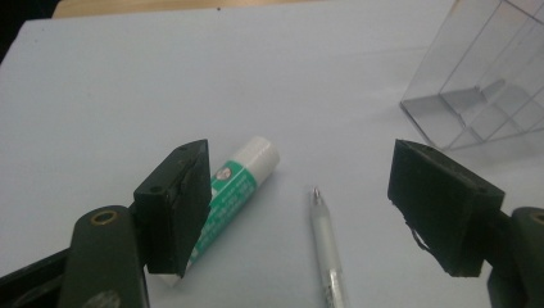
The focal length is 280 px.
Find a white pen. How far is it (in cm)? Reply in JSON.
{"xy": [329, 246], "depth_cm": 16.1}
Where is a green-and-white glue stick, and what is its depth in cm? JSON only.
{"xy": [234, 186], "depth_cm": 15.9}
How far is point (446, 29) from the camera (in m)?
0.184
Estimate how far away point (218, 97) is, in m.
0.238
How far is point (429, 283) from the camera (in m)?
0.155
